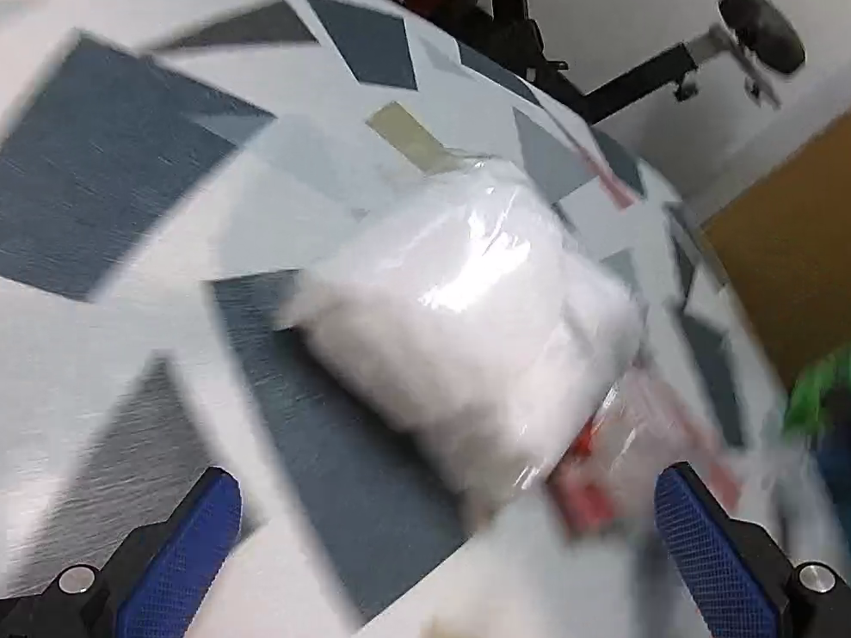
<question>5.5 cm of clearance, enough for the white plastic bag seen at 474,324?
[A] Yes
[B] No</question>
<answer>B</answer>
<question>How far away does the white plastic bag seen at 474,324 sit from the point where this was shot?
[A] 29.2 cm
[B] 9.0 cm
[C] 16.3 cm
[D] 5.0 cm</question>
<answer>C</answer>
